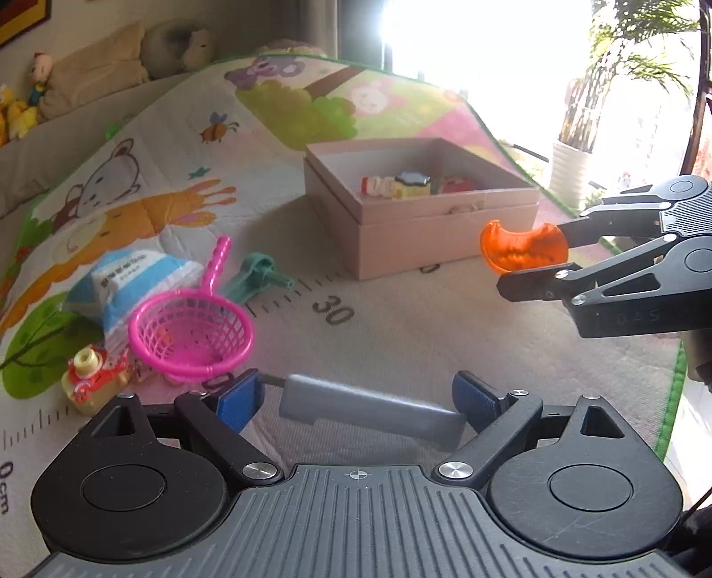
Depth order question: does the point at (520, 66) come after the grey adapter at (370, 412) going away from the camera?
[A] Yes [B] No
A

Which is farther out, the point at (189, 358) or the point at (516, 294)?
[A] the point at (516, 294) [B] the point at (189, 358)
B

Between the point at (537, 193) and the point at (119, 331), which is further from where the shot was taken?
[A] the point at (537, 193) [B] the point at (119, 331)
A

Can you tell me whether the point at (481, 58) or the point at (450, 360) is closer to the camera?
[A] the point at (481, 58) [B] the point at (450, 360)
B

